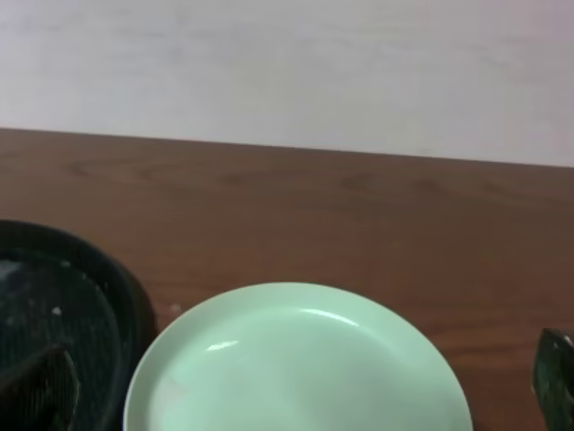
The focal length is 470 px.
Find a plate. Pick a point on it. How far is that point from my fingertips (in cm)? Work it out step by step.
Where the fingertips would meet: pixel (289, 376), depth ≈ 9.5 cm
Plate: pixel (289, 377), depth ≈ 28.9 cm
Ahead = object depth - fingertip depth = 28.9 - 9.5 = 19.4 cm
Right of the fingertips ≈ 0.0 cm
Down from the fingertips ≈ 7.2 cm
Distance = sqrt(ahead^2 + right^2 + down^2) = sqrt(19.4^2 + 0.0^2 + 7.2^2) = 20.7 cm
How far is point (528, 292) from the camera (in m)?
0.384
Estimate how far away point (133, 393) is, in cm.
25.2
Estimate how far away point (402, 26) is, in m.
0.542
